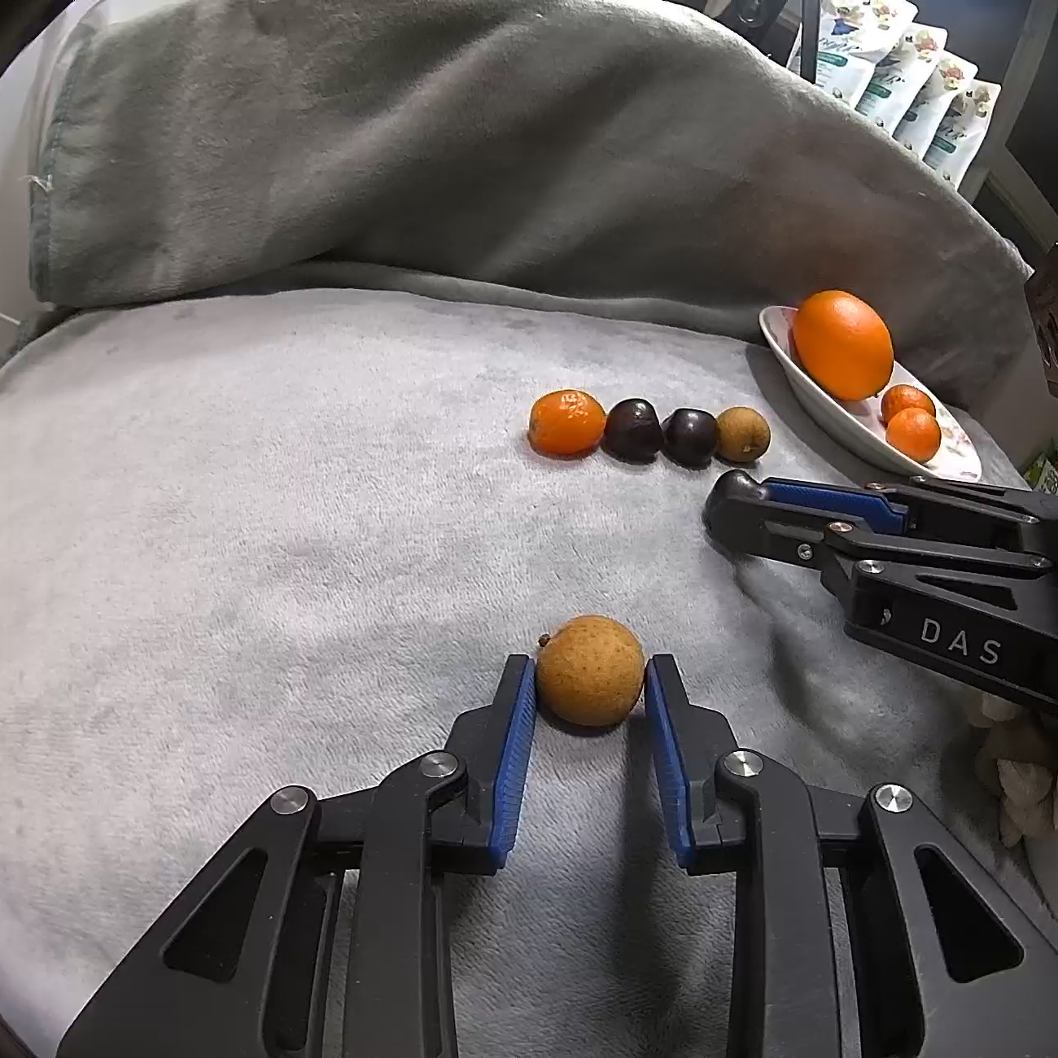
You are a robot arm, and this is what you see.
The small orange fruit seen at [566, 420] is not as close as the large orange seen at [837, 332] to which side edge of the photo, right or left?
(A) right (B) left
A
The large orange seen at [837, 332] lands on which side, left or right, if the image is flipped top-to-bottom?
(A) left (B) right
B
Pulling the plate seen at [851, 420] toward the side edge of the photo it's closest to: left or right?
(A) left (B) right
B
